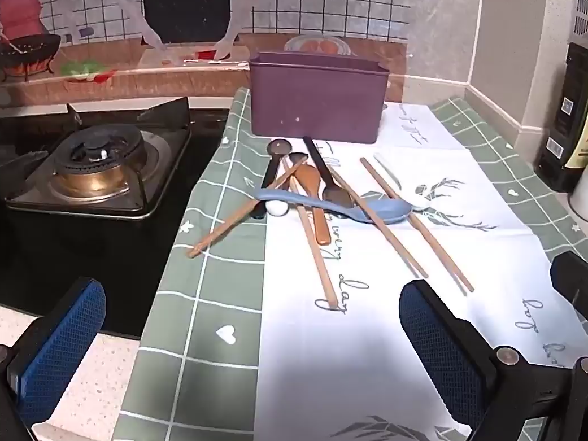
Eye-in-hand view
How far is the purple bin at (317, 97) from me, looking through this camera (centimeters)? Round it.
About 45 cm.
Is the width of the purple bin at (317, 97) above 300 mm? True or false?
false
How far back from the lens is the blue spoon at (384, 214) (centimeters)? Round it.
Looks like 32 cm.
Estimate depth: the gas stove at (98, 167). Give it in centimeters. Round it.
Around 36 cm.
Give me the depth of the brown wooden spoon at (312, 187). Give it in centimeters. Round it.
Approximately 38 cm.
